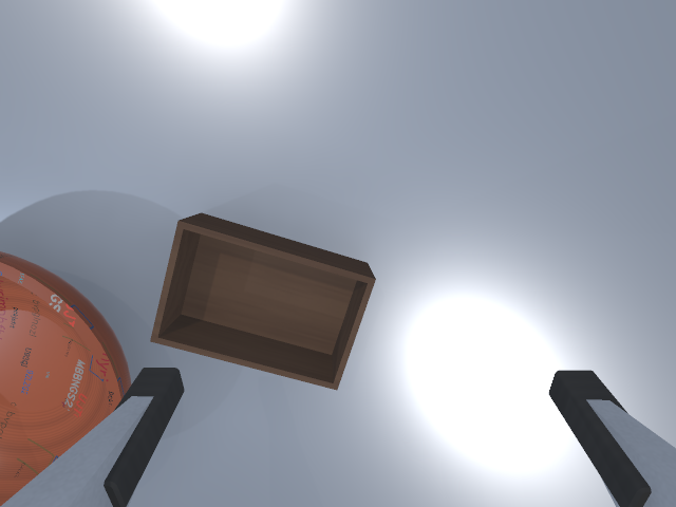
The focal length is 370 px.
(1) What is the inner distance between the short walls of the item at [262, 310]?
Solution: Roughly 6.1cm
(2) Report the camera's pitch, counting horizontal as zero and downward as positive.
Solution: Roughly 78 degrees
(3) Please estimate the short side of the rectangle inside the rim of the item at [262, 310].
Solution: Roughly 3.8cm
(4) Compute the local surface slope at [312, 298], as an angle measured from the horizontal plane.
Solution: Roughly 0 degrees
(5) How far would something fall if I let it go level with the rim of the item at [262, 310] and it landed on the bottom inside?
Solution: Roughly 2.1cm
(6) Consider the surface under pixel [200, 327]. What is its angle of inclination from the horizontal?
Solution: Roughly 90 degrees
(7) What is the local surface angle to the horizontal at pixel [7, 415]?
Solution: Roughly 24 degrees
